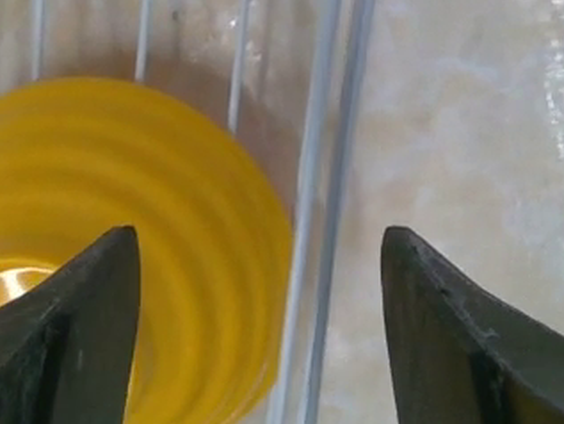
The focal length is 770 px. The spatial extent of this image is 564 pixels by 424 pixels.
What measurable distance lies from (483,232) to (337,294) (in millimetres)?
53

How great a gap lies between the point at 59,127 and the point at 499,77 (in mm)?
132

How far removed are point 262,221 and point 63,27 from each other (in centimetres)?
9.6

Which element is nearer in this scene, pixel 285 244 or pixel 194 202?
pixel 194 202

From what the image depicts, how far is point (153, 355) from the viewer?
0.20 metres

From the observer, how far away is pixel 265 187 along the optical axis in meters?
0.23

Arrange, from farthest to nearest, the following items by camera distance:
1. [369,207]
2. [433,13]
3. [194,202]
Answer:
[369,207] > [433,13] > [194,202]

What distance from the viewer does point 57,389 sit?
88mm

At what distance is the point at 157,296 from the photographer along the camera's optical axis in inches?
7.93

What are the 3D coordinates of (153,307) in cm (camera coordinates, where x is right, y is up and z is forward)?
(-3.3, -2.4, 20.2)

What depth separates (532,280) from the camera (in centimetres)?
25.5

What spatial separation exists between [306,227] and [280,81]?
50mm

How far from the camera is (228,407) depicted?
0.742 feet

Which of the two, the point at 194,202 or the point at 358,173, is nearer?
the point at 194,202

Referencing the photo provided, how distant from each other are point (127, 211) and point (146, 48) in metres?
0.07

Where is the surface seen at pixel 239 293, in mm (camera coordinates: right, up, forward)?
(-12, -21, 212)

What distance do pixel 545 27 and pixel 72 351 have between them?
0.19 m

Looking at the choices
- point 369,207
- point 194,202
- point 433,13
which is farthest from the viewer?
point 369,207

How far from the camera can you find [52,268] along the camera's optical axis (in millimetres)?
197

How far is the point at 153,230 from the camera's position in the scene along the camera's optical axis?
0.659 ft

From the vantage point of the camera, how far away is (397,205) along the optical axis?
253 millimetres

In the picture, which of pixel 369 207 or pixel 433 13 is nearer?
pixel 433 13

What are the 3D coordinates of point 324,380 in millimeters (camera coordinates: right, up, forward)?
(15, -58, 277)
